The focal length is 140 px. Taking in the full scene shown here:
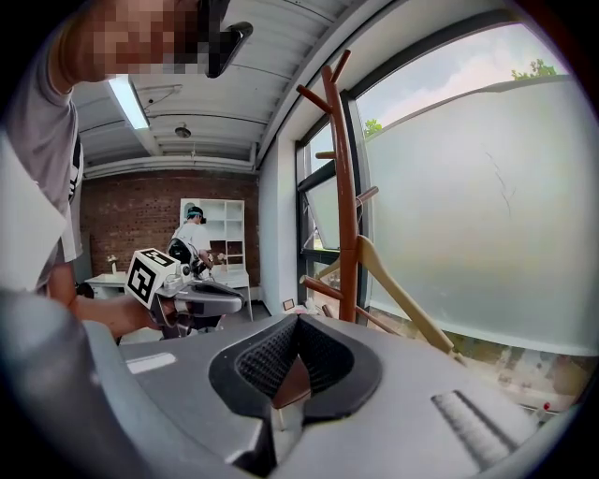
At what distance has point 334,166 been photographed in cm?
119.7

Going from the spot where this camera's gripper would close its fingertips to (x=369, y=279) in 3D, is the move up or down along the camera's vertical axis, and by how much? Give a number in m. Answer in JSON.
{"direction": "down", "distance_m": 0.234}

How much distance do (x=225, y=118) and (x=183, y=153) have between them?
51.82 inches

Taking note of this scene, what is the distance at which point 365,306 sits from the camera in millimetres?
934

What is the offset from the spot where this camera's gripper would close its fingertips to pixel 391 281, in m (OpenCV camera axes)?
(0.143, 0.008, 0.078)

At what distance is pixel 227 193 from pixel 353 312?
9.108 feet

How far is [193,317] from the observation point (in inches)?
7.64

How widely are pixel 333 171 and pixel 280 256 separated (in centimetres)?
110.8

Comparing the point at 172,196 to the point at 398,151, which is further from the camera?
the point at 172,196

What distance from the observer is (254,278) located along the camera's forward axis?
103.49 inches

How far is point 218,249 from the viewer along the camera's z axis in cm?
219.0

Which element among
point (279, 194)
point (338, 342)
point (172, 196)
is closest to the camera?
point (338, 342)

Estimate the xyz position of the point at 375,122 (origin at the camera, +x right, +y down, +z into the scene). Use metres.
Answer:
(0.602, -0.938, 0.853)

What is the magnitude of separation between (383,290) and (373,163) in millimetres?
931

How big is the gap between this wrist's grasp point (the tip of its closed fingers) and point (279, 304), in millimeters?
1809

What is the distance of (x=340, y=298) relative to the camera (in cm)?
24.8

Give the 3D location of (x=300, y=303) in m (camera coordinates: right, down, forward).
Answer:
(0.012, 0.851, 1.793)

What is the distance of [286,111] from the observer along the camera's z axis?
1315 millimetres

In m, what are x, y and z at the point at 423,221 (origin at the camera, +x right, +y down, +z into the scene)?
(0.697, -0.105, 0.649)

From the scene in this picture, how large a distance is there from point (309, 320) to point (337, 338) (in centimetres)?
3.1

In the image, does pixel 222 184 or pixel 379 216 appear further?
pixel 222 184

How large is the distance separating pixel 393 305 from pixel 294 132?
2.10 metres

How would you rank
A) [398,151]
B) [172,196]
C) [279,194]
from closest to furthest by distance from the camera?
[398,151]
[279,194]
[172,196]

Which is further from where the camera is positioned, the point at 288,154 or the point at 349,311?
the point at 288,154

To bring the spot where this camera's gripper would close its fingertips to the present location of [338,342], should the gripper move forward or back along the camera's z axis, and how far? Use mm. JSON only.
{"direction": "back", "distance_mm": 39}

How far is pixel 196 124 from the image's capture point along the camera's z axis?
56.86 inches

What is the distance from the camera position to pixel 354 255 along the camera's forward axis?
0.791 feet
